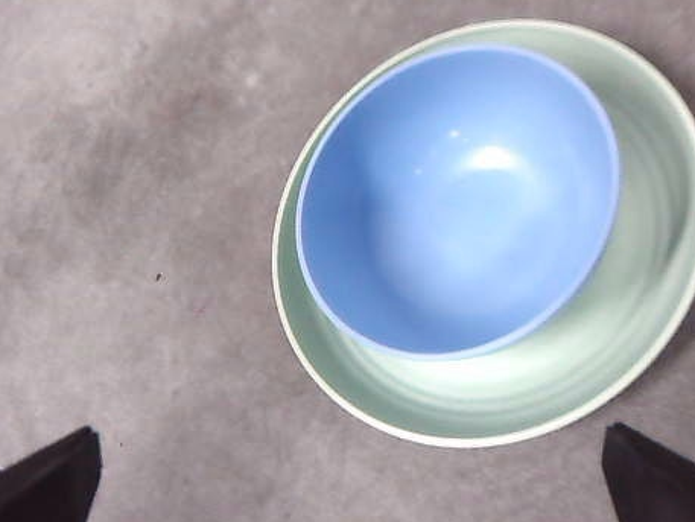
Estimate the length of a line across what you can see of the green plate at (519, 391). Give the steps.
Physical span ~ 19.7 cm
Opposite edges: (330, 396), (656, 70)
Span in the image = sqrt((656 - 330)**2 + (396 - 70)**2) = 461 px
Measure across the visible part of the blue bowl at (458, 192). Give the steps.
Physical span ~ 13.5 cm
Opposite edges: (298, 201), (616, 201)
Span in the image = 616 - 298 = 318 px
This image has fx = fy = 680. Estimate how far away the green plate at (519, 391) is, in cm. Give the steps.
Distance = focal length * physical span / span in the image = 680 * 19.7 / 461 = 29.1 cm
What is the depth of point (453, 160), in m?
0.341
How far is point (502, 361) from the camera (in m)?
0.305
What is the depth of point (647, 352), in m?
0.258
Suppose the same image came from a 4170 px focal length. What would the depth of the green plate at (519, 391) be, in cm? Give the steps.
Distance = focal length * physical span / span in the image = 4170 * 19.7 / 461 = 178.2 cm
